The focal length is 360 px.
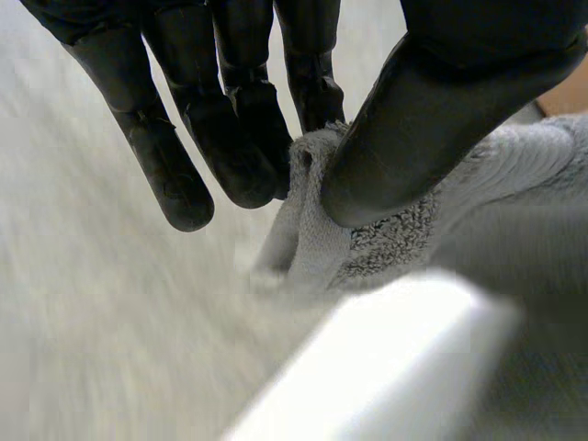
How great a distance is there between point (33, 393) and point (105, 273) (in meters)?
0.178

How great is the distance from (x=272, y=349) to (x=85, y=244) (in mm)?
346

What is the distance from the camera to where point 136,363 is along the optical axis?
21.23 inches

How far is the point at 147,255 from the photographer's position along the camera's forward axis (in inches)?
22.60

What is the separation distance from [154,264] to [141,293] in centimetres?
5.0

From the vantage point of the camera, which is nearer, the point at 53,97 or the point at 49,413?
the point at 49,413

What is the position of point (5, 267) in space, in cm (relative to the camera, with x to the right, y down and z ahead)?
(-40.0, 6.1, 49.4)

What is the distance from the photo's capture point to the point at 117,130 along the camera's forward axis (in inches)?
23.22

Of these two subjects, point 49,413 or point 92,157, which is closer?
point 49,413

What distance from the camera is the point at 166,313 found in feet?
1.870

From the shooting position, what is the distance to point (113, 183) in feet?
1.880

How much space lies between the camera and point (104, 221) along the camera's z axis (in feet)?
1.827

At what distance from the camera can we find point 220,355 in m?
0.592

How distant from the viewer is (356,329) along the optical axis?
48.6 centimetres

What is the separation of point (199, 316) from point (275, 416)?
216 millimetres

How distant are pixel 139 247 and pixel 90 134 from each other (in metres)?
0.197

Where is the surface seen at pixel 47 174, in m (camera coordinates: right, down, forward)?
(-0.371, -0.074, 0.536)

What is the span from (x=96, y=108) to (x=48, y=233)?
21.4 centimetres

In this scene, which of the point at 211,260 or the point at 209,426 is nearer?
the point at 209,426

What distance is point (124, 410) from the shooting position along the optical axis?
52.2cm

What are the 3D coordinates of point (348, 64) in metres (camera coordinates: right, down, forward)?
(0.122, -0.362, 0.818)
